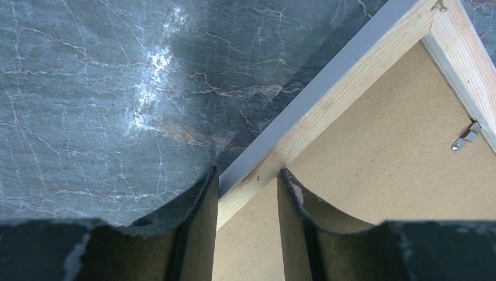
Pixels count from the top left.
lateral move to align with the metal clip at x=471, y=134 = 14 cm right
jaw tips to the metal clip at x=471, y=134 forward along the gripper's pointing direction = 2 cm
